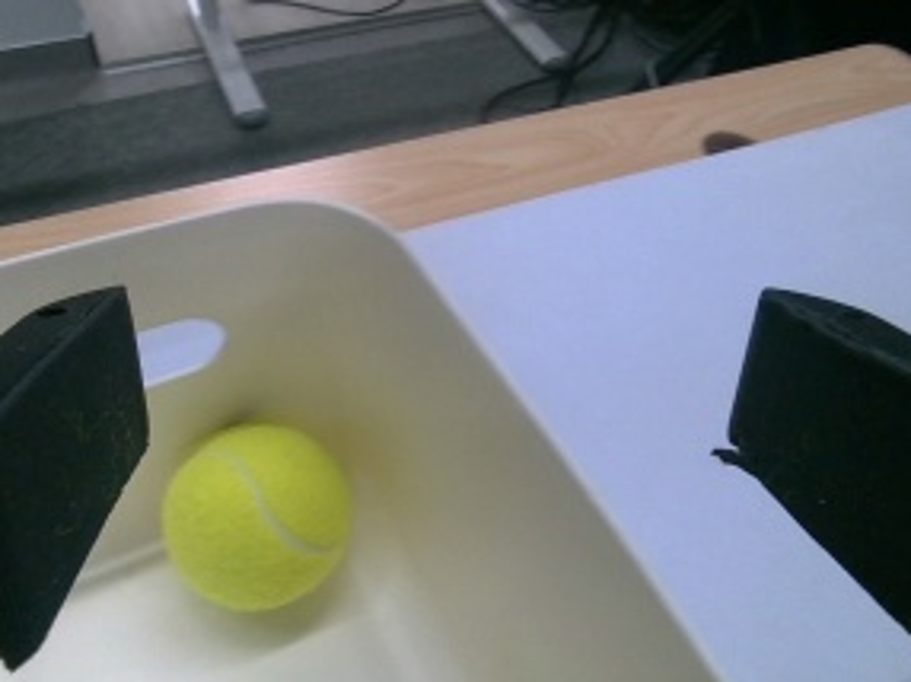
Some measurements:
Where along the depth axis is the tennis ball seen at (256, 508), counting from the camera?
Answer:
About 9.2 inches.
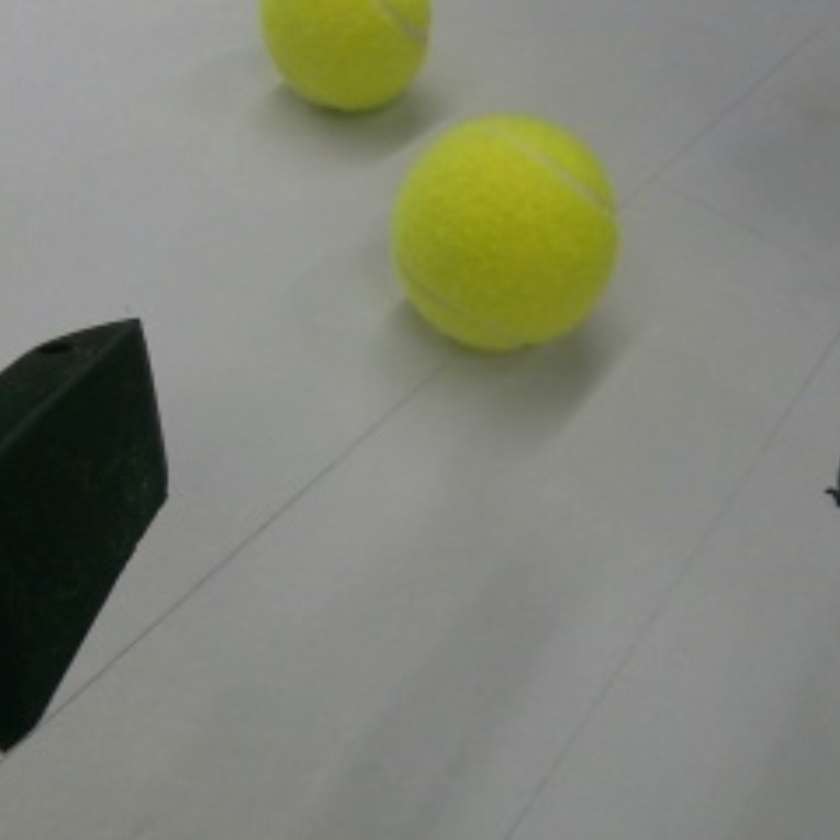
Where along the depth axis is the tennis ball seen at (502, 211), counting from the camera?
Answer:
About 7.7 inches.
